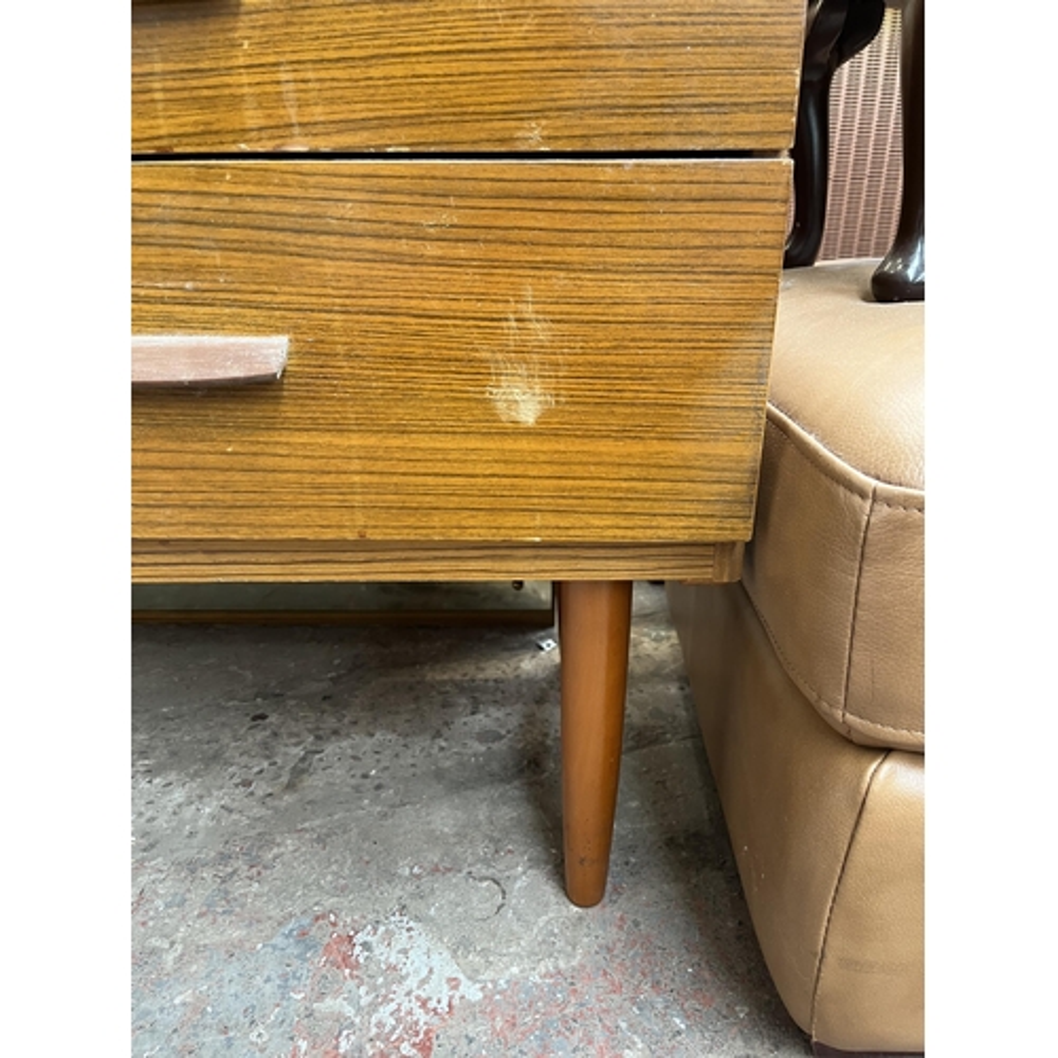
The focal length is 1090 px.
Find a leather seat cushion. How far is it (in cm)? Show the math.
Position in the image: (845, 502)
Endpoints: (836, 265), (853, 739)
Apparent size = sqrt((853 - 836)^2 + (739 - 265)^2) = 474 px
True size: about 22.2 cm
Distance = focal length * true size / apparent size = 1090 * 22.2 / 474 = 51.1 cm
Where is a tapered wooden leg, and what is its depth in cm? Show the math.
Position in the image: (593, 724)
Endpoints: (585, 906), (597, 580)
Apparent size = sqrt((597 - 585)^2 + (906 - 580)^2) = 326 px
True size: about 19.3 cm
Distance = focal length * true size / apparent size = 1090 * 19.3 / 326 = 64.5 cm
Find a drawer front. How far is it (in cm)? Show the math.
Position in the image: (458, 350)
Endpoints: (134, 331), (769, 343)
Apparent size = sqrt((769 - 134)^2 + (343 - 331)^2) = 635 px
True size: about 30.2 cm
Distance = focal length * true size / apparent size = 1090 * 30.2 / 635 = 51.8 cm
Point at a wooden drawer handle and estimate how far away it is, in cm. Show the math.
Position in the image: (206, 360)
Endpoints: (134, 362), (284, 358)
Apparent size = sqrt((284 - 134)^2 + (362 - 358)^2) = 150 px
True size: about 7.1 cm
Distance = focal length * true size / apparent size = 1090 * 7.1 / 150 = 51.6 cm
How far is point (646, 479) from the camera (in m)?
0.544
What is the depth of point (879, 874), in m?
0.523
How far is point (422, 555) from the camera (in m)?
0.581
